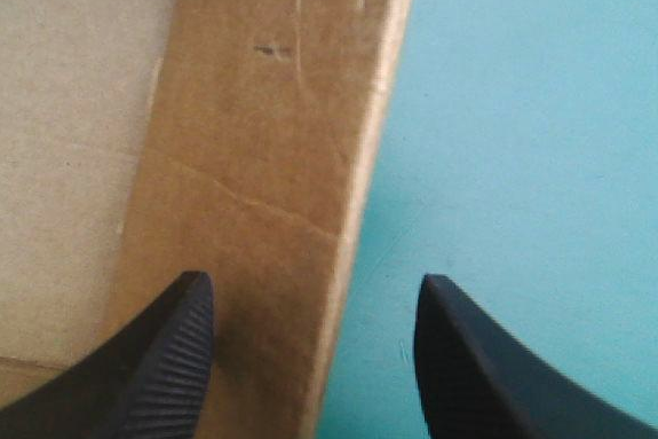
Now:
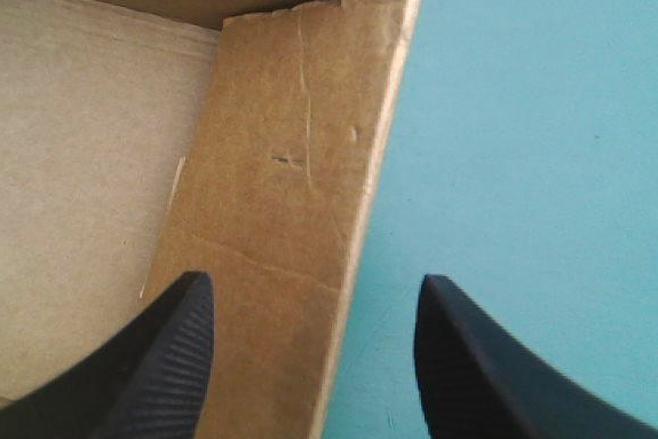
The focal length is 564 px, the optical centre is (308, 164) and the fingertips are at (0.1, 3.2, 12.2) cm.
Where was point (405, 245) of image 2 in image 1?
[422, 153]
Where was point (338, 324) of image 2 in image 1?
[337, 283]
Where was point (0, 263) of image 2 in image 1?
out of view
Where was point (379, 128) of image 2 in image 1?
out of view
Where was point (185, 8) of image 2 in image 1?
out of view
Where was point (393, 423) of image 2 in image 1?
[405, 355]
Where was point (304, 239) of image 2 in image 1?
[293, 163]
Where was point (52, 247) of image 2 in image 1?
out of view
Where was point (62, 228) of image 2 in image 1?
out of view
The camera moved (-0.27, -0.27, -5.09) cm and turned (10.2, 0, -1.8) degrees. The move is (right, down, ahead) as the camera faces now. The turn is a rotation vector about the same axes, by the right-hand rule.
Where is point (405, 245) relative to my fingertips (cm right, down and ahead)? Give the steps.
Same point in image 1: (422, 153)
Lens distortion: small
Without the rotation = (422, 153) rotated by (-10.2, 0, 1.8) degrees = (422, 258)
Shift in x = 422 - 405 = 17 px
Pixels from centre = 422 - 308 = 114 px
Depth = (focal length * move right - pixels from centre * move ahead) / shift = (564 * (-0.27) - 114 * (-5.09)) / 17 = (-152.28 - (-580.26)) / 17 = 427.98 / 17 = 25.2 cm
Right of the camera = (x - centre x) * depth / focal length = (405 - 308) * 25.2 / 564 = 4.3 cm
Down from the camera = (y - centre y) * depth / focal length = (245 - 164) * 25.2 / 564 = 3.6 cm
From the fingertips = (right, down, depth) - fingertips = (4.3, 3.6, 25.2) - (0.1, 3.2, 12.2) = (4.2, 0.4, 13.0) cm
Would closing now pinch that exact spot? no
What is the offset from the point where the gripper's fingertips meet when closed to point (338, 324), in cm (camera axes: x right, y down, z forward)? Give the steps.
Same point in image 1: (337, 283)
Lens distortion: small
Without the rotation = (337, 283) rotated by (-10.2, 0, 1.8) degrees = (333, 394)
Shift in y = 394 - 324 = 70 px
Pixels from centre = 394 - 164 = 230 px
Depth = (focal length * move down - pixels from centre * move ahead) / shift = (564 * (-0.27) - 230 * (-5.09)) / 70 = (-152.28 - (-1170.7)) / 70 = 1018.42 / 70 = 14.5 cm
Right of the camera = (x - centre x) * depth / focal length = (338 - 308) * 14.5 / 564 = 0.8 cm
Down from the camera = (y - centre y) * depth / focal length = (324 - 164) * 14.5 / 564 = 4.1 cm
From the fingertips = (right, down, depth) - fingertips = (0.8, 4.1, 14.5) - (0.1, 3.2, 12.2) = (0.7, 0.9, 2.3) cm
Would closing now pinch that exact spot? no
